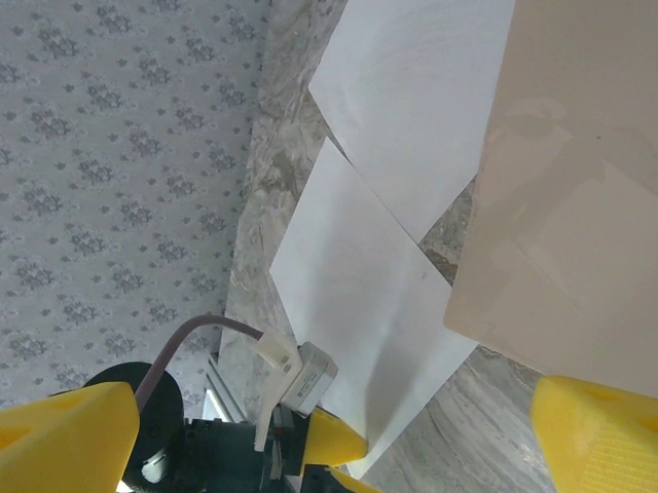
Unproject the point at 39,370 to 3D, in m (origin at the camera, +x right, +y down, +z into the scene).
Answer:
(-0.467, 0.198, 0.638)

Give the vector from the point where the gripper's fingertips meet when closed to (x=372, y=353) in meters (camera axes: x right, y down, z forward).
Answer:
(0.037, 0.061, 0.268)

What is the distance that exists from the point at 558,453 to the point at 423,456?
0.245 meters

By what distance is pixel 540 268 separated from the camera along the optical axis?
0.236 metres

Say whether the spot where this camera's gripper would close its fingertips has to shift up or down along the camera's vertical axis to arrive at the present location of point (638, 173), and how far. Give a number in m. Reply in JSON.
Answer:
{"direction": "up", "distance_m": 0.072}

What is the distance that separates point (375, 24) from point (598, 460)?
42.4 cm

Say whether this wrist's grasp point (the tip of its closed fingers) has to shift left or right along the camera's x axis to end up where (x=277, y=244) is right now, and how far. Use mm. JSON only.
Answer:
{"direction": "left", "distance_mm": 75}

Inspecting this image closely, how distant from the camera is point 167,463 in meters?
0.231

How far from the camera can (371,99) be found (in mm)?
399

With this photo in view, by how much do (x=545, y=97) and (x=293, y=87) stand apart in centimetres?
39.0

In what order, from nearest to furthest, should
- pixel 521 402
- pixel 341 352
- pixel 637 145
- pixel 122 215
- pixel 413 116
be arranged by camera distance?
pixel 637 145 → pixel 521 402 → pixel 413 116 → pixel 341 352 → pixel 122 215

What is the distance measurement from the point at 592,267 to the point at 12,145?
715 millimetres

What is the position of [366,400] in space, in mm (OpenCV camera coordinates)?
(33, 139, 363)

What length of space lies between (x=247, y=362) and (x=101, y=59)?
513 mm

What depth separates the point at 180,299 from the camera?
0.732 metres

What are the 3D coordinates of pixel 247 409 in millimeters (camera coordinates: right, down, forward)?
(-125, 244, 599)

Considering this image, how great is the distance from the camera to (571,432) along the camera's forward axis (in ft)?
0.263

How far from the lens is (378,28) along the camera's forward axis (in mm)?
400

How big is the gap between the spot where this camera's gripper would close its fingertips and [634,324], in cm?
17.8

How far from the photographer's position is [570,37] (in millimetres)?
234

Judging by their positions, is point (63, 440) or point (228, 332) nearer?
point (63, 440)

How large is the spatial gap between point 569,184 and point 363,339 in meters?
0.219

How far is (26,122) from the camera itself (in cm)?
57.5

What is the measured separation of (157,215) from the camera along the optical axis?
68.6 cm

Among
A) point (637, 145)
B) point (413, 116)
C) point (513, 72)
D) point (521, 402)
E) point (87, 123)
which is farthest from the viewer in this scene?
point (87, 123)

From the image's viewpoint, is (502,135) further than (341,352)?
No
